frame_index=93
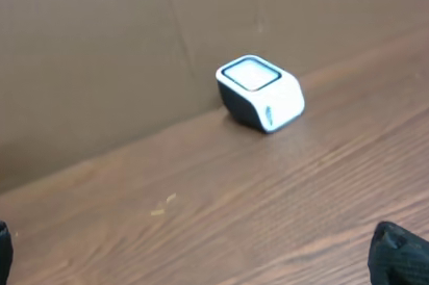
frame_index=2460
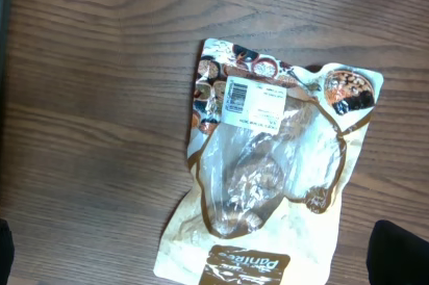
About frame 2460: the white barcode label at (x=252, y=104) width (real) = 4.9 cm
